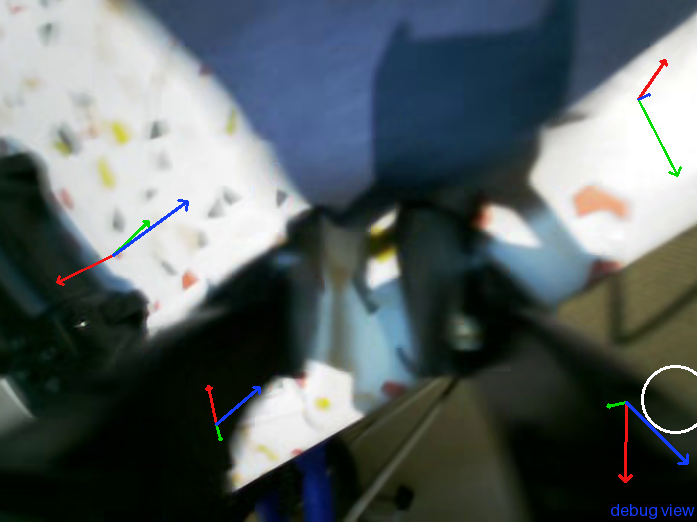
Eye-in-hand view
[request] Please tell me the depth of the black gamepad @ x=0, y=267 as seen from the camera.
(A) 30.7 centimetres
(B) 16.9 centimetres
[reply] B
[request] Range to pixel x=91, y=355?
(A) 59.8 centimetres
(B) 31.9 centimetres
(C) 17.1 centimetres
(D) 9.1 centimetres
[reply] C
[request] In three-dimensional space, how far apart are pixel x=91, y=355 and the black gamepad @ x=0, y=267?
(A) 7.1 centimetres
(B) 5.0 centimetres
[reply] B
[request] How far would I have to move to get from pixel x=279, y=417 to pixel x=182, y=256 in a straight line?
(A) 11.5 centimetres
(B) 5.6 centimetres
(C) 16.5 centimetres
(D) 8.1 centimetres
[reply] D
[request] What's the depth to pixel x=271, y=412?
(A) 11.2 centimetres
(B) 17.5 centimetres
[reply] B
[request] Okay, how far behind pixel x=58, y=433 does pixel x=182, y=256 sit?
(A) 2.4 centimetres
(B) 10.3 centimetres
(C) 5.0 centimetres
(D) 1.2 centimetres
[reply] B
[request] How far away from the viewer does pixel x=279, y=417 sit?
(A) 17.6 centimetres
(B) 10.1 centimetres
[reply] A
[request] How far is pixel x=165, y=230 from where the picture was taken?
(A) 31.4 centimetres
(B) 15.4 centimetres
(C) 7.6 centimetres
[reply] B
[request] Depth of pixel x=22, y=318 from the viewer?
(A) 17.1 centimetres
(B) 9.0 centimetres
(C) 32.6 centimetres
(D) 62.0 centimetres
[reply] A
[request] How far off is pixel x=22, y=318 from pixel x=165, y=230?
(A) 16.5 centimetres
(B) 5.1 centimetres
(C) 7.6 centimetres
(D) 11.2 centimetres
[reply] C
